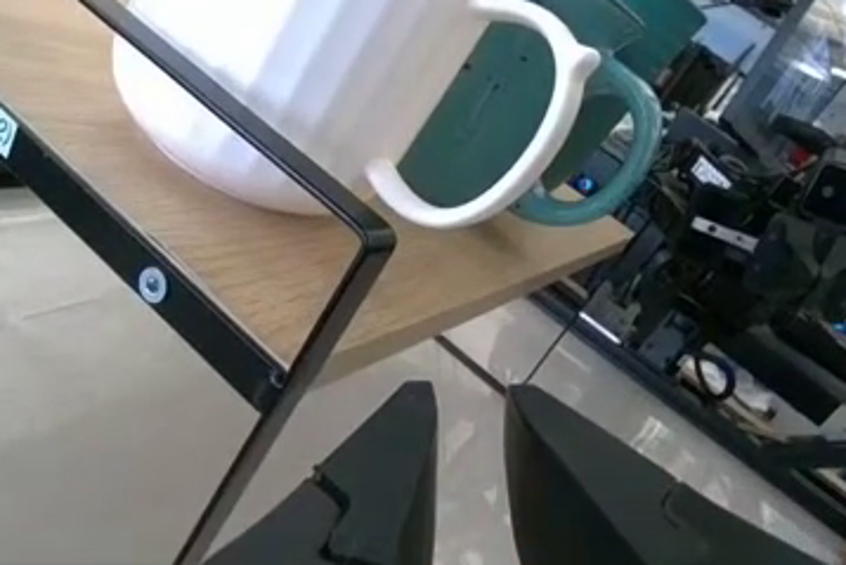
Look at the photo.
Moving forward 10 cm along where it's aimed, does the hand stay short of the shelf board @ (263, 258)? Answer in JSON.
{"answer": false}

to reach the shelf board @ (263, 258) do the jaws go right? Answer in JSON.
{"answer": false}

